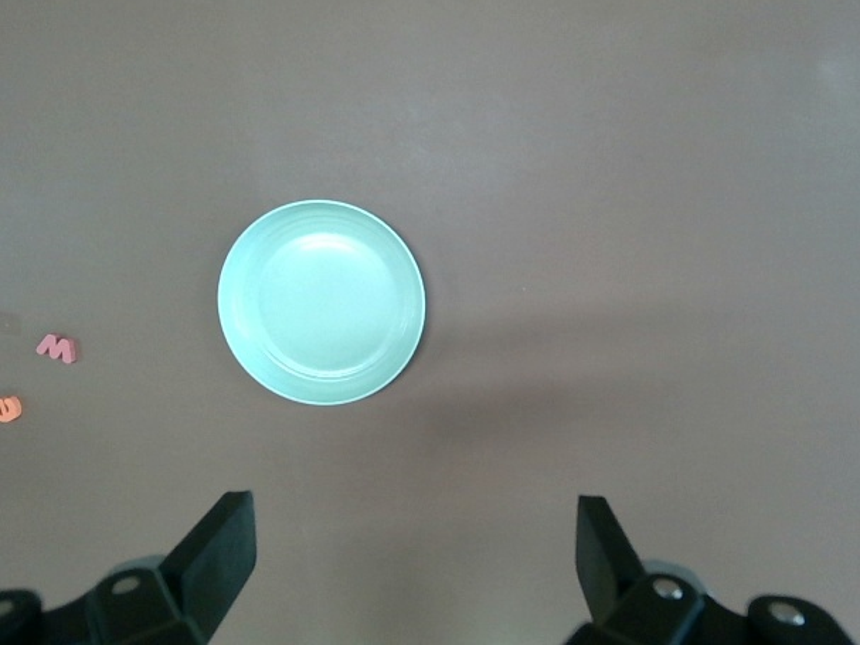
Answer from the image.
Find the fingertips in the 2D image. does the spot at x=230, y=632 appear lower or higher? Lower.
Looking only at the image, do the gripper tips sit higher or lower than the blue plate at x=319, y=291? Lower.
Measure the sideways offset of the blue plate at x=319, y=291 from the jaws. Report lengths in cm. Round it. Left 12 centimeters.
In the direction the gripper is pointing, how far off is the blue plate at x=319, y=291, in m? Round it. 0.39 meters.
